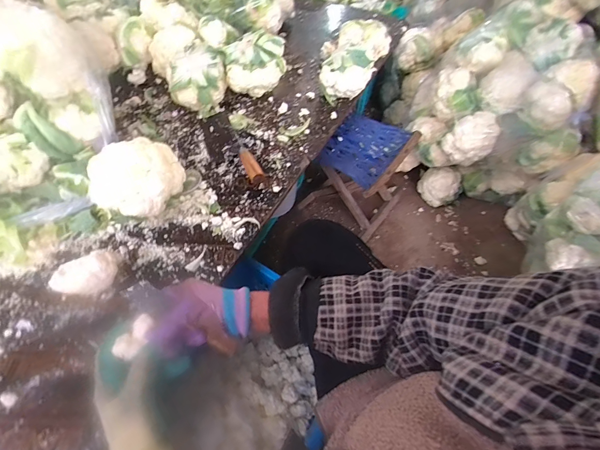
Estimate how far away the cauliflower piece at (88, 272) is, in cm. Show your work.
Endpoints: (50, 288), (120, 259)
Actual size ≈ 12.8 cm
Apparent size = √((120 - 50)² + (288 - 259)²) = 76 px
Focal length ≈ 330 px
Depth = focal length · actual size / apparent size = 330 · 12.8 / 76 = 55.6 cm
